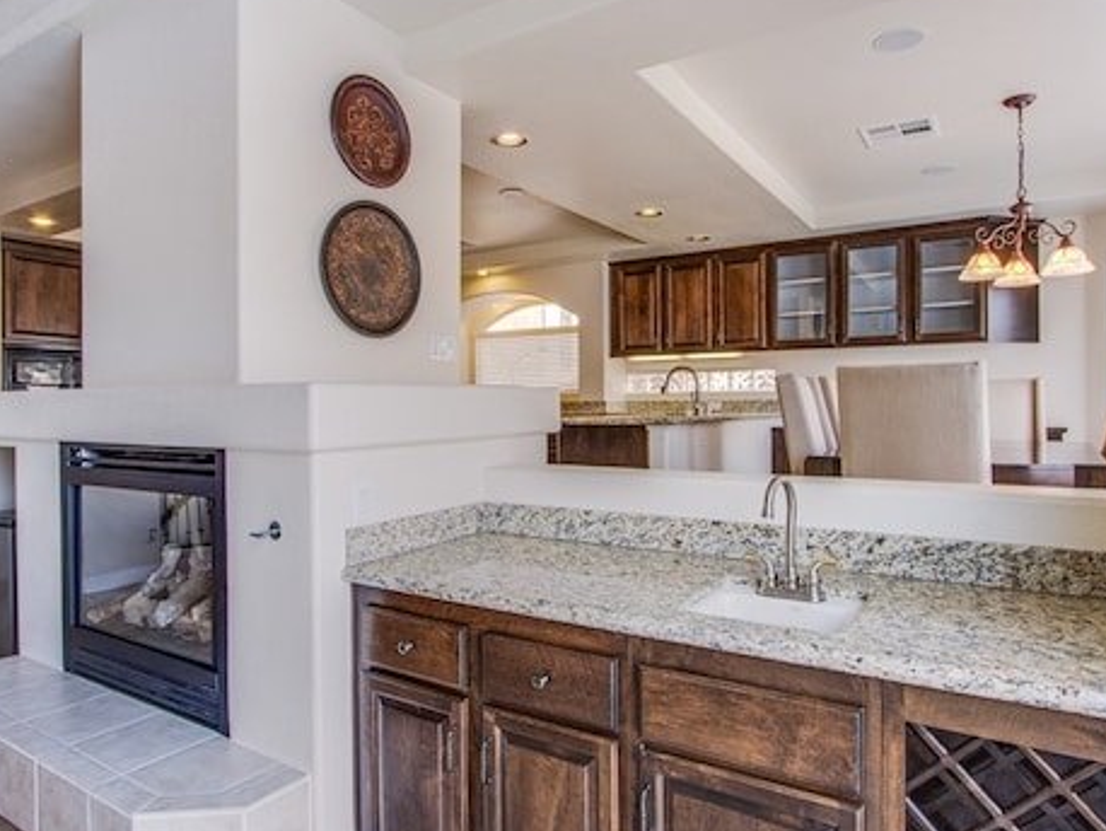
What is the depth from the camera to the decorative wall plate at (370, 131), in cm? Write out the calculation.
Edge pixels: (351, 74), (389, 187)
Physical size across the view ~ 41.7 cm
Size in pixels = sqrt((389 - 351)**2 + (187 - 74)**2) = 119 px
Focal length ~ 740 px
Distance from the camera = focal length * physical size / size in pixels = 740 * 41.7 / 119 = 259.3 cm
